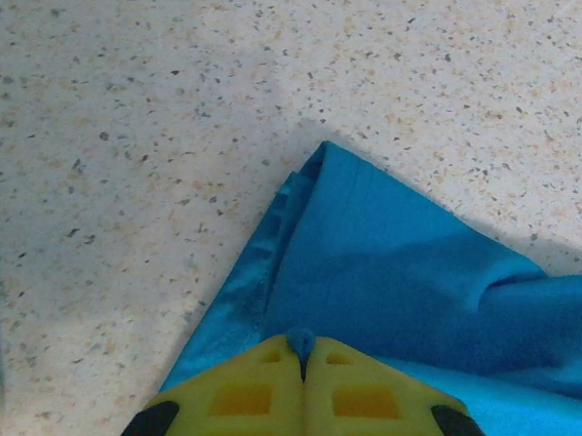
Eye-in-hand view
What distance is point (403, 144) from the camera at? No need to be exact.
The camera is 18 cm from point (403, 144).
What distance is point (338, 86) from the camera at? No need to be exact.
The camera is 18 cm from point (338, 86).
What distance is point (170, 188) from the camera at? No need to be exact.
The camera is 16 cm from point (170, 188).
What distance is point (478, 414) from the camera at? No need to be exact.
The camera is 15 cm from point (478, 414).
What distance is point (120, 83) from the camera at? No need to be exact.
The camera is 16 cm from point (120, 83).
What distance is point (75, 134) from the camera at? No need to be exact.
The camera is 16 cm from point (75, 134).
